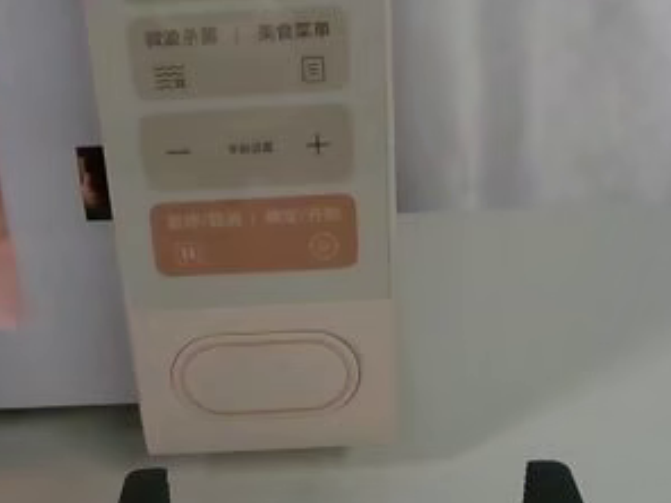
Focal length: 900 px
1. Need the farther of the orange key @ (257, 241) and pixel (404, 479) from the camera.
pixel (404, 479)
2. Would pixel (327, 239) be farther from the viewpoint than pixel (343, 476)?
nope
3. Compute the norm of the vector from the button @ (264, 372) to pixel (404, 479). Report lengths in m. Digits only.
0.061
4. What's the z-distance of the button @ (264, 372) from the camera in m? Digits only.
0.273
